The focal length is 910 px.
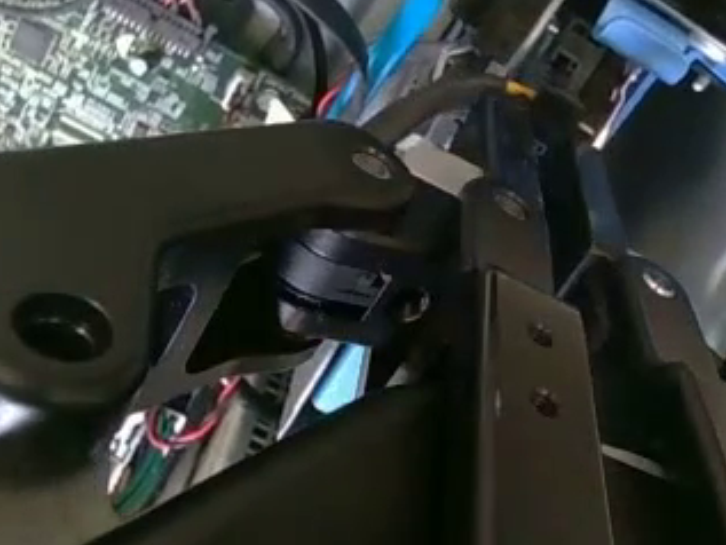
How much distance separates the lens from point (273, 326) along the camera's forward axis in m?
0.114

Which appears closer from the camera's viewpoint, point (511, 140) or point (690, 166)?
point (511, 140)

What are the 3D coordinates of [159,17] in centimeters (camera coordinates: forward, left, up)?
(28.8, 6.3, 8.0)

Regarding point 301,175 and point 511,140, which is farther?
point 511,140

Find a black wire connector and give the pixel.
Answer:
(555, 49)

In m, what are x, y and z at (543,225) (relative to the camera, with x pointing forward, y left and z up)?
(0.121, -0.025, 0.006)

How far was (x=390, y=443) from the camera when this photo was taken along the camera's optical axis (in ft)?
0.278

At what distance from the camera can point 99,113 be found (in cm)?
30.8

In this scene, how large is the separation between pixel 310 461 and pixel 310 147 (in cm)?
4.3

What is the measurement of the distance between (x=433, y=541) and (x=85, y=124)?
26.3 cm

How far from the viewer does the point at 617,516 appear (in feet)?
0.280

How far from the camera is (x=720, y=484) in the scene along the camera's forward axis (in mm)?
83

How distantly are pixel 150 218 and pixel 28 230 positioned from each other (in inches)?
0.45

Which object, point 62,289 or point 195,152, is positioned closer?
point 62,289

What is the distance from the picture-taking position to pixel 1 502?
71 mm

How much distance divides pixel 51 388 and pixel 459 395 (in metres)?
0.037

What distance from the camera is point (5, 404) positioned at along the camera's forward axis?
2.68 inches

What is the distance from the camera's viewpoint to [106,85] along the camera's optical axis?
11.91 inches
